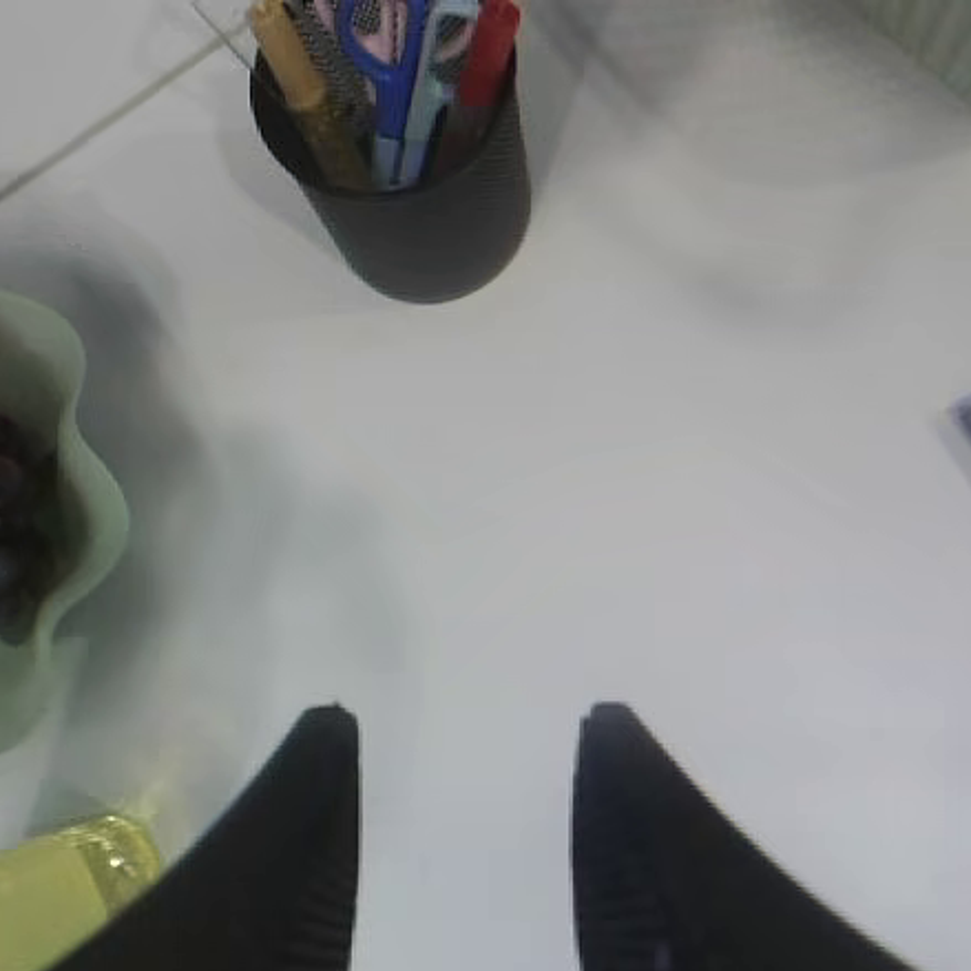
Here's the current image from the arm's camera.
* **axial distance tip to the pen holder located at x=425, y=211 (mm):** 252
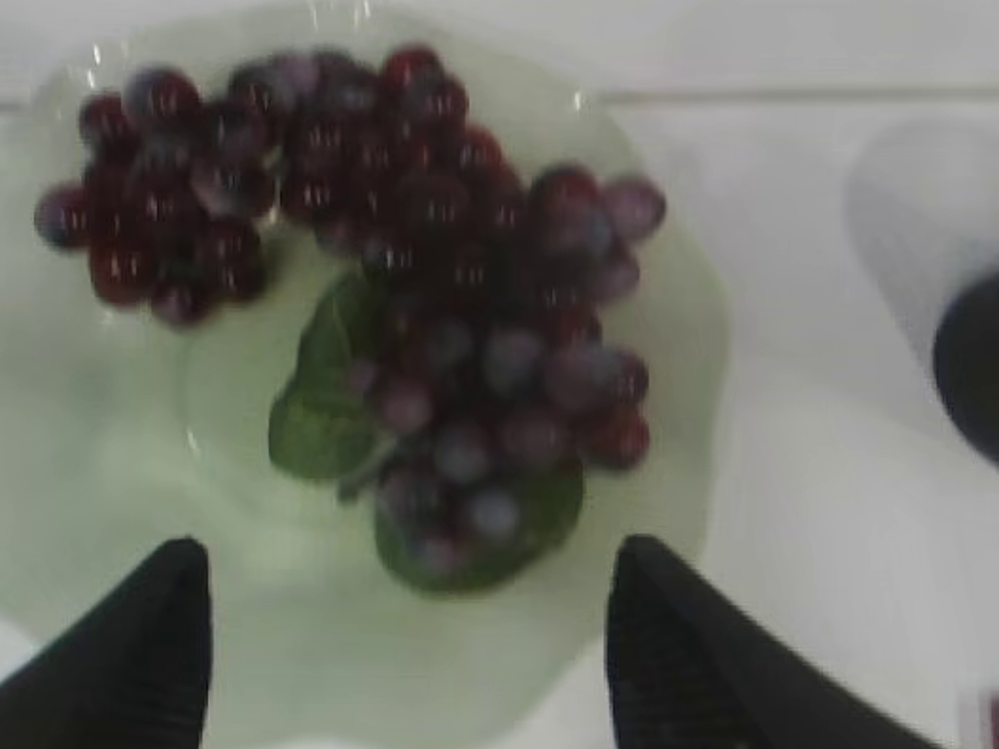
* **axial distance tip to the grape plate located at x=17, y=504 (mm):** 141
